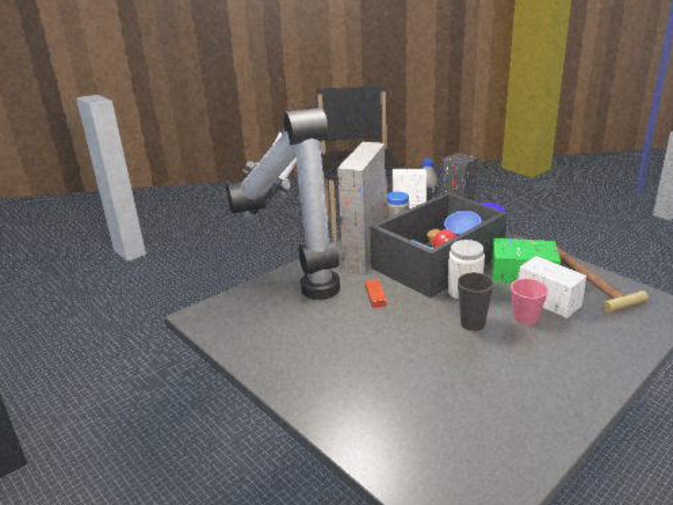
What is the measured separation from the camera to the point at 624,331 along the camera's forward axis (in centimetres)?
118.0

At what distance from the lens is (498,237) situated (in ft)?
4.789

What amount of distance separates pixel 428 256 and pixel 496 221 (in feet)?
0.822

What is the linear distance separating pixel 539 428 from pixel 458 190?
78.3 centimetres

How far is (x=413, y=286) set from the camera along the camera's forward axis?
4.500ft

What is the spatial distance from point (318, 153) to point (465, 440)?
2.128 feet

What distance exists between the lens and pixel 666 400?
218.1cm

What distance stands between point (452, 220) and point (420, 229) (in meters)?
0.094

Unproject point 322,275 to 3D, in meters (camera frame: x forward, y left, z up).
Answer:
(1.352, 0.029, -0.052)

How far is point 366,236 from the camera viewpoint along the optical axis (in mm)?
1417

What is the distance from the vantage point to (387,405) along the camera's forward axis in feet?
3.447

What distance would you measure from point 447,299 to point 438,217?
317mm

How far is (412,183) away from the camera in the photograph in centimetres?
158.1

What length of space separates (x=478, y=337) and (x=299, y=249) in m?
0.450

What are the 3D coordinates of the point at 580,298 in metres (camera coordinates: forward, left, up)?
(1.251, -0.549, -0.106)

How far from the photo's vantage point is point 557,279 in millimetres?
1228

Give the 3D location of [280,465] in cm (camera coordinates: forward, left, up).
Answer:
(209.6, 18.4, -73.4)

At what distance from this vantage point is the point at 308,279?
1.381m

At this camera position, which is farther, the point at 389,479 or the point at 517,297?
the point at 517,297
